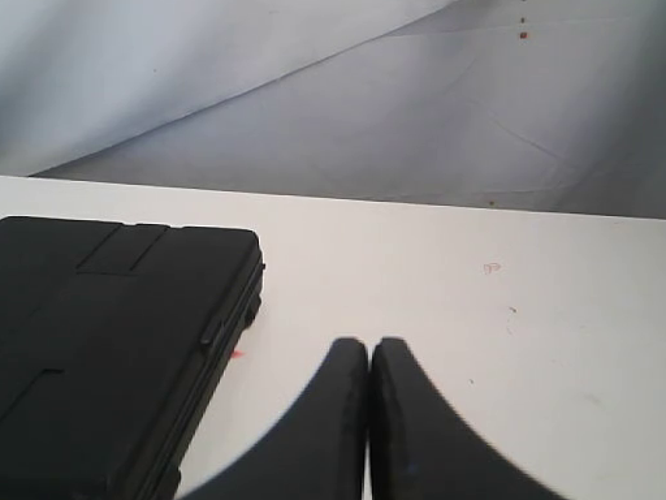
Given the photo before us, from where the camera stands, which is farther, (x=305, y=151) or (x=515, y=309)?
(x=305, y=151)

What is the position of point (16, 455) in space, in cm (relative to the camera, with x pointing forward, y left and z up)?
(28.5, 13.5, -8.8)

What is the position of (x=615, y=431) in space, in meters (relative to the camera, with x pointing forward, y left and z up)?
(0.395, -0.175, -0.112)

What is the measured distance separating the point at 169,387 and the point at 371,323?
205 mm

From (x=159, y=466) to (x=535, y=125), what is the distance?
0.777 m

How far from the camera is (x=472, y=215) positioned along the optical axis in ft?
2.214

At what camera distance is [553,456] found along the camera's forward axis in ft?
1.237

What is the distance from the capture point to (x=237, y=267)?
0.444 m

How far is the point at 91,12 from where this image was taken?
0.950m

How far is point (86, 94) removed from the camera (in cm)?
101.6

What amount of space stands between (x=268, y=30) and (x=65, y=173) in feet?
1.428

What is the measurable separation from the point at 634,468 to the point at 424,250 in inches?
11.06

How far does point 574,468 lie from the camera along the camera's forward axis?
37.0 centimetres

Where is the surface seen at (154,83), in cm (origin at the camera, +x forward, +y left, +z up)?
(99.2, 27.3, 25.4)

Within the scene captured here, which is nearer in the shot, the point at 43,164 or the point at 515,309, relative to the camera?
the point at 515,309

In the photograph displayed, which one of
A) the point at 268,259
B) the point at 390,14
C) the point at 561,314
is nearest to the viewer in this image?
the point at 561,314

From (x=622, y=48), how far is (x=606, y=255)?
402 mm

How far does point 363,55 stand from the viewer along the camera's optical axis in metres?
0.922

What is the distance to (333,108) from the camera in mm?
969

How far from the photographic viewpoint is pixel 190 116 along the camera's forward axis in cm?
101.3

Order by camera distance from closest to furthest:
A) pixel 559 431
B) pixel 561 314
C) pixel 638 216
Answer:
pixel 559 431, pixel 561 314, pixel 638 216

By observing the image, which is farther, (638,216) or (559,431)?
(638,216)

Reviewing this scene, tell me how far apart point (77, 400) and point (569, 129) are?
80.0 cm
